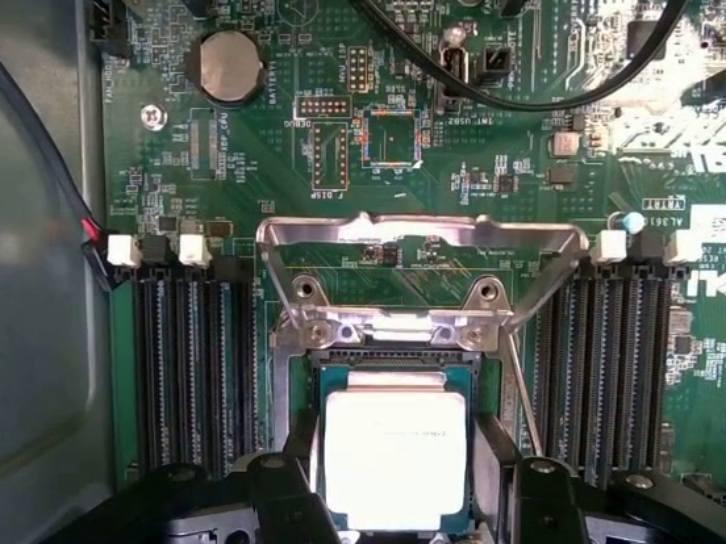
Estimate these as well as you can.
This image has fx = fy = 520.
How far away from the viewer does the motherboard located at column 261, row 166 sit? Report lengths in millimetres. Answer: In this image, the depth of the motherboard located at column 261, row 166 is roughly 159 mm.
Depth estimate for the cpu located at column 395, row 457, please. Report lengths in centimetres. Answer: Looking through the camera, the cpu located at column 395, row 457 is about 15 cm away.
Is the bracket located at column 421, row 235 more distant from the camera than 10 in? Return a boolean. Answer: false
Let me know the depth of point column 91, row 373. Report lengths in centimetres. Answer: The z-distance from the camera to point column 91, row 373 is 16 cm.
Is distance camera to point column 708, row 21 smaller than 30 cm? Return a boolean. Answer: true
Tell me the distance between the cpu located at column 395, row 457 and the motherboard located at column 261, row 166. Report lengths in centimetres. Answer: The 3D distance between the cpu located at column 395, row 457 and the motherboard located at column 261, row 166 comes to 10 cm.
